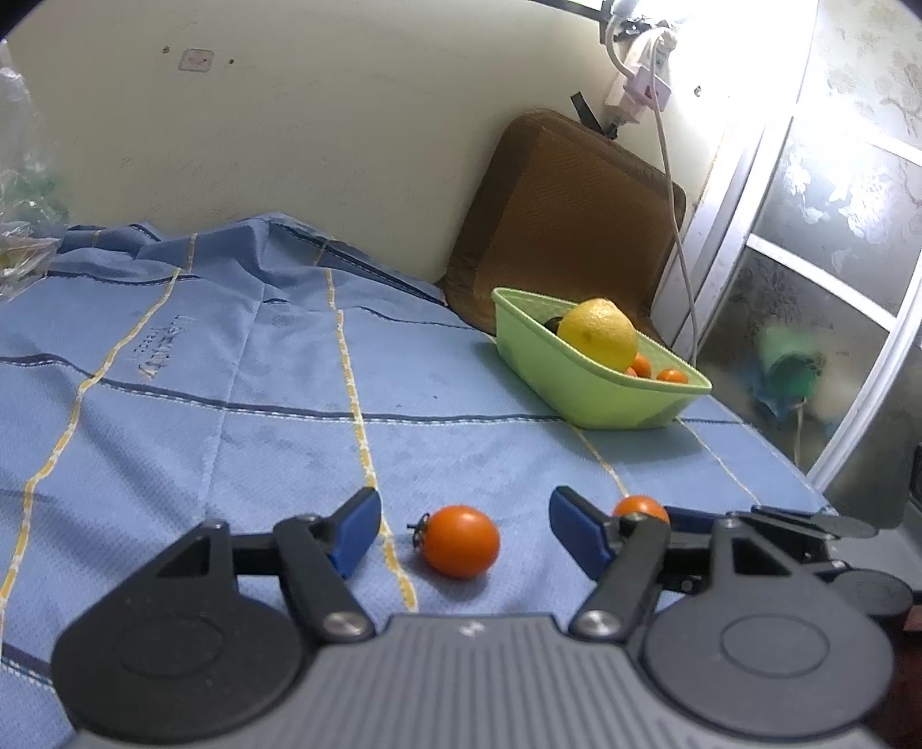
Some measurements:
object width the orange tomato at (x=459, y=542): 29 mm
farther of the light green basket at (x=593, y=396) and the brown cushion at (x=568, y=216): The brown cushion
more remote of the blue cloth at (x=212, y=350) and the orange tomato at (x=459, y=542): The blue cloth
distance from camera to the big yellow citrus fruit at (x=597, y=329): 308 mm
